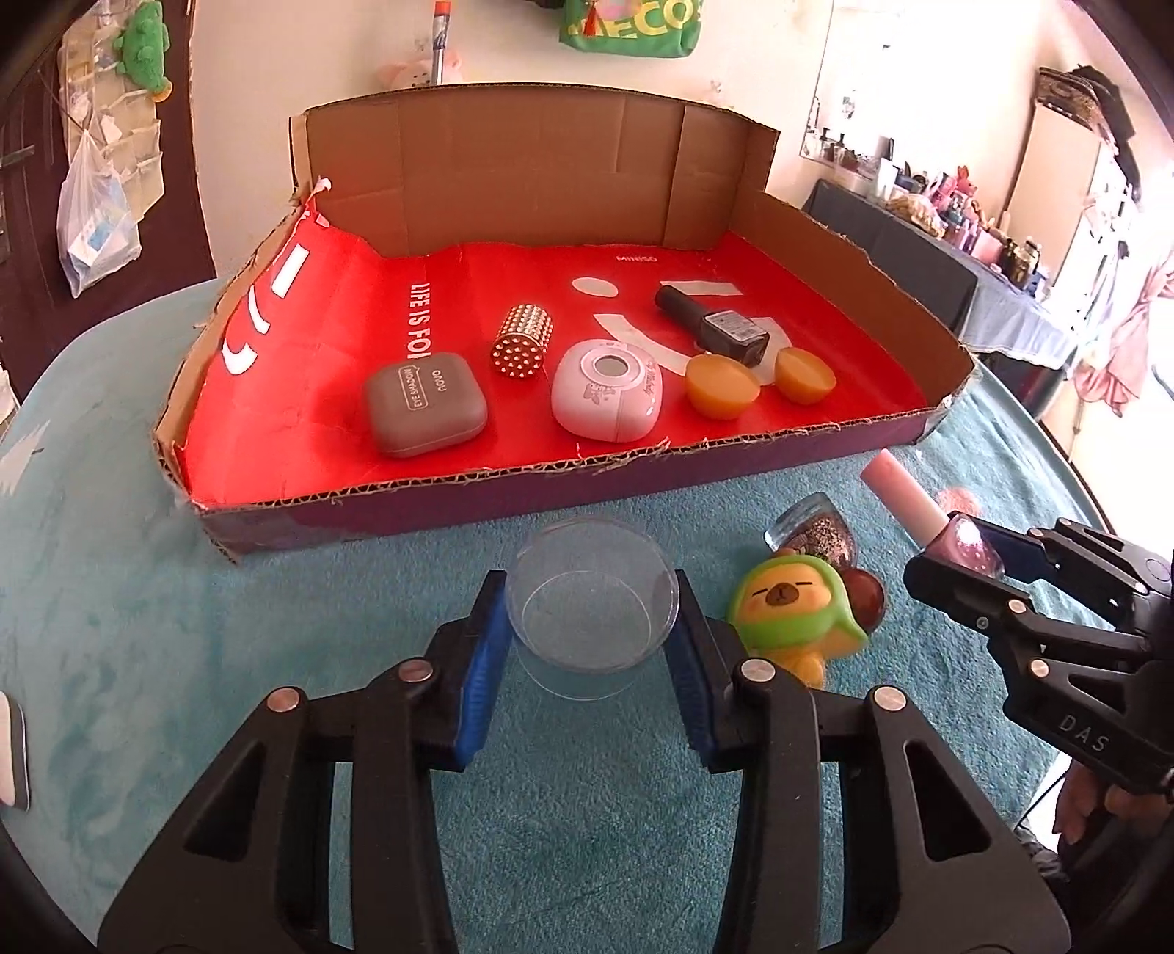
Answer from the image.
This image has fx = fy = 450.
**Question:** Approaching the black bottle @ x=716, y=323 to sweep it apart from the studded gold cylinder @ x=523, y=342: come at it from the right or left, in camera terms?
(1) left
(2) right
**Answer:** (1) left

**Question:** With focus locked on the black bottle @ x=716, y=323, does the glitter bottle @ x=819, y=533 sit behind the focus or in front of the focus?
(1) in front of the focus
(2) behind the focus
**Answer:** (1) in front of the focus

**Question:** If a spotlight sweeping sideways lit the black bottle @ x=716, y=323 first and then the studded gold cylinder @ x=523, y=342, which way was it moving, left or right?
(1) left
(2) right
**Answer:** (1) left

